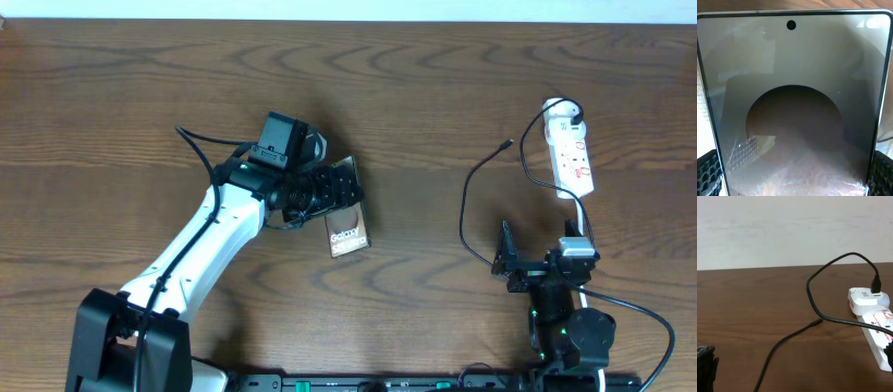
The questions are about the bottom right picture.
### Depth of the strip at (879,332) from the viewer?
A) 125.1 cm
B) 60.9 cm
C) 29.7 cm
C)

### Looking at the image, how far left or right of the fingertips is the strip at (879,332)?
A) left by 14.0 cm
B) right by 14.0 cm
B)

